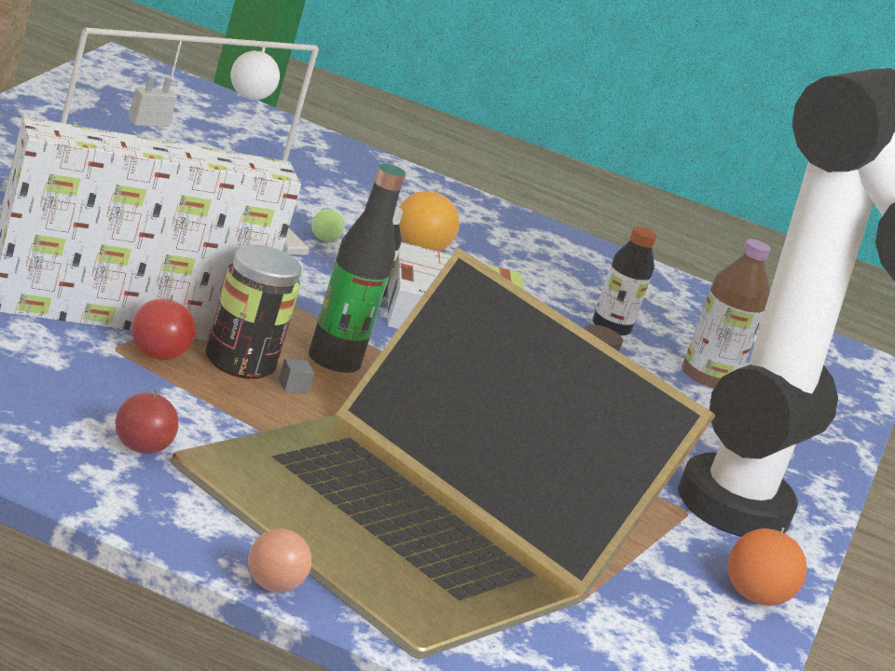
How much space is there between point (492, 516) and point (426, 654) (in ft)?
0.855

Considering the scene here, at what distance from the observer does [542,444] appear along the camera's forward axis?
7.445 feet

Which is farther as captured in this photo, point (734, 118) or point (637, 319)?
point (734, 118)

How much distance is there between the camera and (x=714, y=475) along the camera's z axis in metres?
2.450

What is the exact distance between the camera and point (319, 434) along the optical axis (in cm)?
233.0

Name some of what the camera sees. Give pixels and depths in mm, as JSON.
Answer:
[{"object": "bottle", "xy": [729, 317], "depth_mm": 2715}, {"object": "laptop", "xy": [465, 466], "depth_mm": 2296}]

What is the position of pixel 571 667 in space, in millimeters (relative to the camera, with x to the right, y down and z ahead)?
(113, 303, 2096)

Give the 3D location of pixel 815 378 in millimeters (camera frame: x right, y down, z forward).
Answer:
(382, 45, 2390)

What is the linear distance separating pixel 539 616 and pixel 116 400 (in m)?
0.484

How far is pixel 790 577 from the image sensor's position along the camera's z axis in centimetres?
226.9

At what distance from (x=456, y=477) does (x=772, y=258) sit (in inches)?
117.57

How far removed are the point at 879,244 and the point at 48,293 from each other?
85.4 centimetres

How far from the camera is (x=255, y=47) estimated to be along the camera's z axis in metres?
4.006

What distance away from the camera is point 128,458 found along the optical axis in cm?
220.0

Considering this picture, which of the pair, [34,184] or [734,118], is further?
[734,118]

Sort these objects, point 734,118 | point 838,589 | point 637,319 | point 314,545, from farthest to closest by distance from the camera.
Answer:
point 734,118 > point 838,589 > point 637,319 > point 314,545

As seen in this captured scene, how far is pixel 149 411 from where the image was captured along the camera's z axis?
218.8cm

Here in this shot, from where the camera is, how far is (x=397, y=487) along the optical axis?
227.7 cm
